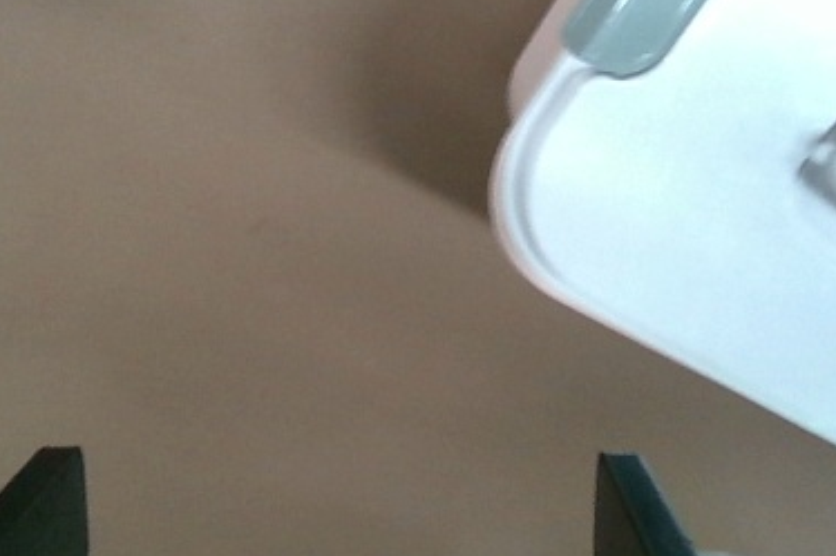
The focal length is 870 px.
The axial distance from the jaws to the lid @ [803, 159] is 19.3cm.
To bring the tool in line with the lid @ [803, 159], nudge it right.
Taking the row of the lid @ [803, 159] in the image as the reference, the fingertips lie below it.
